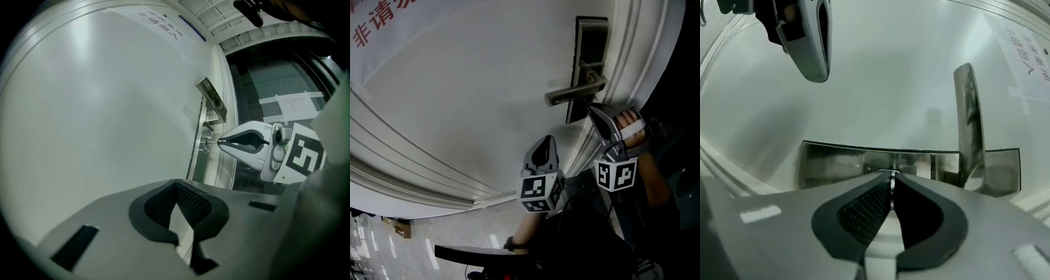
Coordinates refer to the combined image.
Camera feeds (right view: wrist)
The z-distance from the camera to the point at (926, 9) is 18.9cm.
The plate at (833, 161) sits 17.3cm from the camera.
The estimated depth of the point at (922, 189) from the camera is 7.6cm.
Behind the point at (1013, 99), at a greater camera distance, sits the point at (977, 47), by 2.1cm.
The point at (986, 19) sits 15.6cm from the camera.
